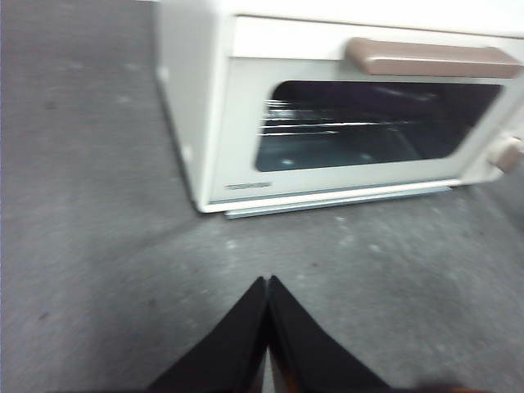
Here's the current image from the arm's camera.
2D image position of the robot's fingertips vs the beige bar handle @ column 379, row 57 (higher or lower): lower
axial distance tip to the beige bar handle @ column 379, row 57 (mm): 130
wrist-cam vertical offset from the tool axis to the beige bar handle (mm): up by 71
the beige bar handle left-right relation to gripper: right
